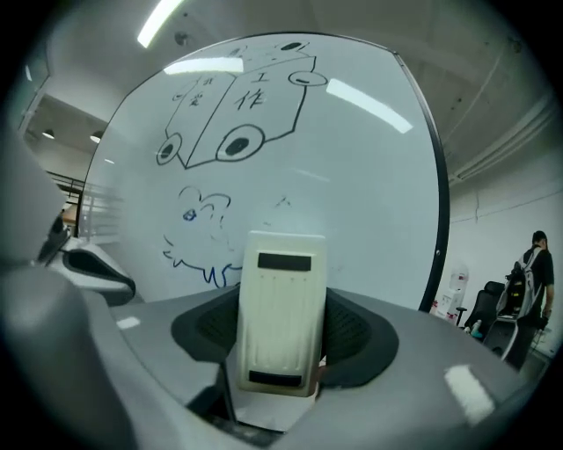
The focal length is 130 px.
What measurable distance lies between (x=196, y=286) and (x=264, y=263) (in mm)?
89

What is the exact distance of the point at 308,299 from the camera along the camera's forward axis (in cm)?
7.1

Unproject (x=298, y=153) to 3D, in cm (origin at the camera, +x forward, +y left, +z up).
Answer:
(11.1, -1.4, 6.3)

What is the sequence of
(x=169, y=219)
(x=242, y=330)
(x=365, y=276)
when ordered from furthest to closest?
(x=169, y=219) → (x=365, y=276) → (x=242, y=330)

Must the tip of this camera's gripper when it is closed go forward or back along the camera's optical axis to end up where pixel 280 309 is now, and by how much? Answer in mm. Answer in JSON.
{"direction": "back", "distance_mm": 38}

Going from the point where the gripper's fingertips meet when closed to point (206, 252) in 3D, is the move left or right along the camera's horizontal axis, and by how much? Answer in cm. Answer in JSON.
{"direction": "left", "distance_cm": 6.5}

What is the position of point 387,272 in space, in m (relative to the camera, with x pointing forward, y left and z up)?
(0.093, -0.089, -0.041)

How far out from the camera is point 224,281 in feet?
0.36

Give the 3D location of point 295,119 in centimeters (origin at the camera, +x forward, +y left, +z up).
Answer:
(11.5, -1.2, 10.6)

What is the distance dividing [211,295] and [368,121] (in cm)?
20.5

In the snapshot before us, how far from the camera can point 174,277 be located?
116 millimetres

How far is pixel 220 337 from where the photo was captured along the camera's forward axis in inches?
2.19

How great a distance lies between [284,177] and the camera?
11.1cm

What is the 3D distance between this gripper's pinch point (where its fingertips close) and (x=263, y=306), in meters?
0.04

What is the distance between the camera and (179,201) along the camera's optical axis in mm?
123

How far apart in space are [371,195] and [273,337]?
12.8 centimetres

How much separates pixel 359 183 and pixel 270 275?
0.334 feet

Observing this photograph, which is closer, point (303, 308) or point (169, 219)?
point (303, 308)

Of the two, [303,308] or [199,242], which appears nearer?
[303,308]

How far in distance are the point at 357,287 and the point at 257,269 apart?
3.26 inches

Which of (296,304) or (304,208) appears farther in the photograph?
(304,208)

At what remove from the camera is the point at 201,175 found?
0.399 feet

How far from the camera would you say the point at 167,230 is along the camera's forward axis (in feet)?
0.40

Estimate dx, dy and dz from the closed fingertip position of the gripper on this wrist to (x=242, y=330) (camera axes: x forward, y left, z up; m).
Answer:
(-0.038, 0.019, -0.014)

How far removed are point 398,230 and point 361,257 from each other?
0.142 ft

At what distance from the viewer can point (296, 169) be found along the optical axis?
0.361 feet

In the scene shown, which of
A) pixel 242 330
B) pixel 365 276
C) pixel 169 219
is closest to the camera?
pixel 242 330
